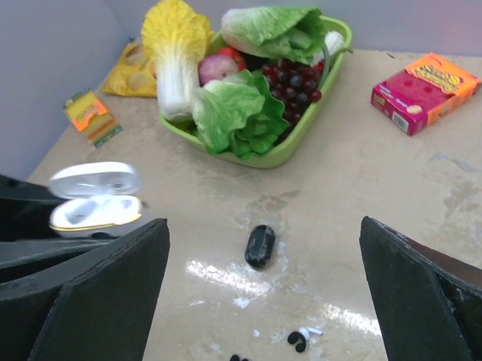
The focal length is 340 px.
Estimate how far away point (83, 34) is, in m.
0.80
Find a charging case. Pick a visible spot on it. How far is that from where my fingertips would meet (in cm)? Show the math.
Where the fingertips would meet: pixel (263, 225), depth ≈ 14.9 cm
Charging case: pixel (102, 208), depth ≈ 20.3 cm
Forward = object depth - fingertip depth = 20.3 - 14.9 = 5.4 cm
Right of the fingertips ≈ -9.9 cm
Down from the fingertips ≈ -0.4 cm
Distance = √(forward² + right² + down²) = √(5.4² + (-9.9)² + (-0.4)²) = 11.3 cm
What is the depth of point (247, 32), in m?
0.56
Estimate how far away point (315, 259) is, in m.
0.49
